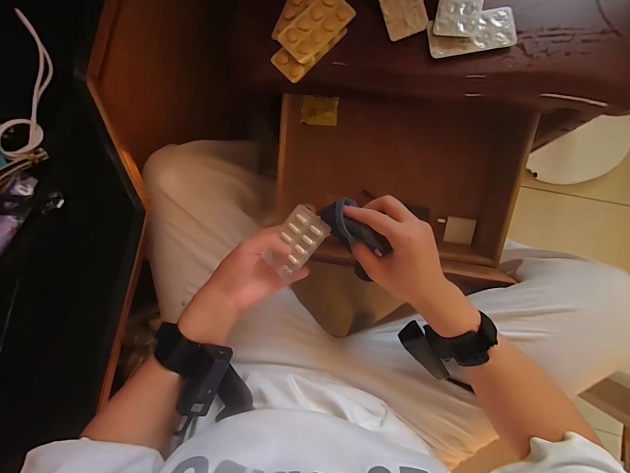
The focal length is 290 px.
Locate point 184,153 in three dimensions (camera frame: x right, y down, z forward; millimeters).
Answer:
(-191, -121, 419)

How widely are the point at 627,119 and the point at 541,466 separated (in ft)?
2.59

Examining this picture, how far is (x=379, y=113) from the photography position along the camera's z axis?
0.54 metres

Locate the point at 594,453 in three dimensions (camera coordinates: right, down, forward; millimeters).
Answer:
(256, 199, 273)

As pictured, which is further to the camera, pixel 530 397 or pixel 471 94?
pixel 471 94

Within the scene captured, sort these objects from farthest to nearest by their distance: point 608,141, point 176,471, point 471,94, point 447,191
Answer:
1. point 608,141
2. point 447,191
3. point 471,94
4. point 176,471

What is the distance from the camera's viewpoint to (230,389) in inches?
14.08

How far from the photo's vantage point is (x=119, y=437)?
284 mm

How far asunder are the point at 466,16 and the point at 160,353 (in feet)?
1.63

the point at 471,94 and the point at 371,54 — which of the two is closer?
the point at 371,54

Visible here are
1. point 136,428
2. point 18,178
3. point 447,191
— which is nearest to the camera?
point 136,428

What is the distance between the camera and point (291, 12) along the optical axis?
1.154 ft

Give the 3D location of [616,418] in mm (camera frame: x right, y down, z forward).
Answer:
(568, 341, 560)

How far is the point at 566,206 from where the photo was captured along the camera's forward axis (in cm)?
74.8

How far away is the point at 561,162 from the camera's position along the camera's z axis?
0.75 metres

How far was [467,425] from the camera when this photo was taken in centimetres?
36.8

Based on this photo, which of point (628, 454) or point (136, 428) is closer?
point (136, 428)

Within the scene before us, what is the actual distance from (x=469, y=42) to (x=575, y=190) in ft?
2.25

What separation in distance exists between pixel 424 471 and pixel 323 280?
574mm

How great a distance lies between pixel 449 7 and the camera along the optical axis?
1.073ft

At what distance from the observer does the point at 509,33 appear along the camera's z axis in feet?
1.05

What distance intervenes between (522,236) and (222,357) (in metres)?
0.82

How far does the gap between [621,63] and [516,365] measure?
0.35 meters
